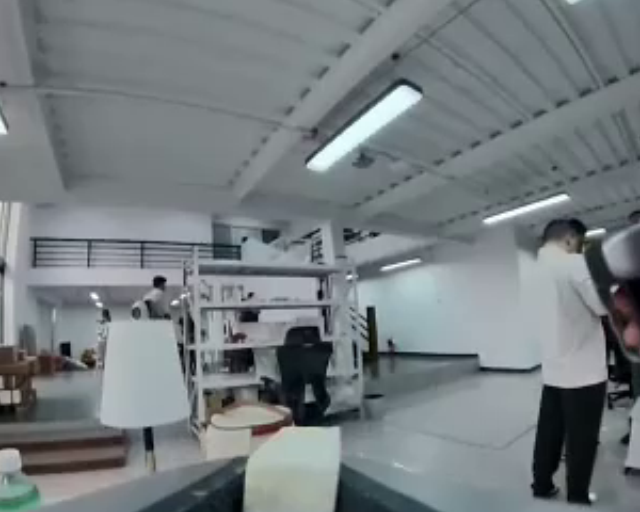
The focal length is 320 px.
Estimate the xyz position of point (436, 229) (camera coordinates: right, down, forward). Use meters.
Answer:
(2.048, -0.492, 5.695)

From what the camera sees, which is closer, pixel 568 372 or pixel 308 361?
pixel 568 372

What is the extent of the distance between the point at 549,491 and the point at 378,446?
61.93 inches

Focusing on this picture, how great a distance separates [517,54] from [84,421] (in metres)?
5.01

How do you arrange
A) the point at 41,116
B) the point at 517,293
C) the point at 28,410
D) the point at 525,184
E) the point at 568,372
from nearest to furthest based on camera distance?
1. the point at 568,372
2. the point at 41,116
3. the point at 28,410
4. the point at 525,184
5. the point at 517,293

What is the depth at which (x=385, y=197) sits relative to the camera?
4437 mm

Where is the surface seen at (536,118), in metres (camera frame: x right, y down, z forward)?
(2.055, -1.336, 2.785)

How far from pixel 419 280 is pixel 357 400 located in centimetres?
360.6

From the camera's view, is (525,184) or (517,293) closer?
(525,184)

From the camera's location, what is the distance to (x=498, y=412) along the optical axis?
3.33m

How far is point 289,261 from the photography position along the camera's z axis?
3627 mm

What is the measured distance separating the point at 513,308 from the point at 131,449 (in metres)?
6.38

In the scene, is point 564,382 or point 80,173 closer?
point 564,382

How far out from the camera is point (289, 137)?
2739 mm

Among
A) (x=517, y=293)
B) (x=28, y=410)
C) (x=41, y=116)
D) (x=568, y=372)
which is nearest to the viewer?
(x=568, y=372)

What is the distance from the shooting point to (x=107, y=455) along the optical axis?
82.15 inches

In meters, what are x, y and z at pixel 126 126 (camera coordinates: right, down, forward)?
(-1.566, -1.132, 2.368)

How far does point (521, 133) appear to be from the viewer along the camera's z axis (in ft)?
9.70

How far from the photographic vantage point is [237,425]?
1.297 feet

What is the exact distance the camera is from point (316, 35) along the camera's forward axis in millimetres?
1881

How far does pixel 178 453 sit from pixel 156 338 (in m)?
2.82

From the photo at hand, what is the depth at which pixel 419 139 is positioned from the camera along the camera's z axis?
10.547 feet

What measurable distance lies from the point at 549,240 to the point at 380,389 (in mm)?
3798
